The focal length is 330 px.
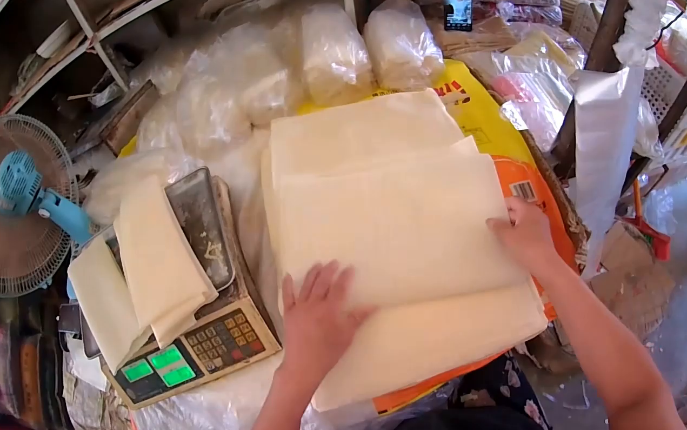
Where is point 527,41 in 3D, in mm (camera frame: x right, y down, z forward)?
(457, -471, 691)

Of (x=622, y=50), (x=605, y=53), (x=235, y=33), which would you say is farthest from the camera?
(x=235, y=33)

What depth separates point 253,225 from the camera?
59.3 centimetres

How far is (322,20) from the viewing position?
26.46 inches

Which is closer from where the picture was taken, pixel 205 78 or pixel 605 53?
pixel 605 53

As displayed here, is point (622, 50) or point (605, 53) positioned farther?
point (605, 53)

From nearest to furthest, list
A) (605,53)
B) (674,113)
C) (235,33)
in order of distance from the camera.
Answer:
(605,53), (674,113), (235,33)

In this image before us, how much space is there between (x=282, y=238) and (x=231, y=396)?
0.259 metres

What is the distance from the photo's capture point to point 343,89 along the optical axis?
670 mm

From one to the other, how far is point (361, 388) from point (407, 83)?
0.587 meters

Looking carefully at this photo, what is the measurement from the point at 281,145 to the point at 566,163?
1.676 ft

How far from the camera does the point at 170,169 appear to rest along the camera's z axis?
0.583 metres

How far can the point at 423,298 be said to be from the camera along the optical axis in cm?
38.9

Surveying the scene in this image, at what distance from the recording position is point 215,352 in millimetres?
447

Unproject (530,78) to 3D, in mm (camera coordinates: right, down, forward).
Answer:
(402, -317, 616)

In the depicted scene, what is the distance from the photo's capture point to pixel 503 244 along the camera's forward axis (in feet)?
1.281

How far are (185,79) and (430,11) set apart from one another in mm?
712

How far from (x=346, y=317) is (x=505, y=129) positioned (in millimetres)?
464

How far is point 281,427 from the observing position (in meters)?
0.295

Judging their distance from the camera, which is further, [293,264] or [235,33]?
[235,33]

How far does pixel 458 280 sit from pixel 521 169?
277 mm

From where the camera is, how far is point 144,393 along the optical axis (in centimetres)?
43.4

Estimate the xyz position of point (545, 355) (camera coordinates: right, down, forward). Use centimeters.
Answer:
(56.2, 39.4, 75.2)
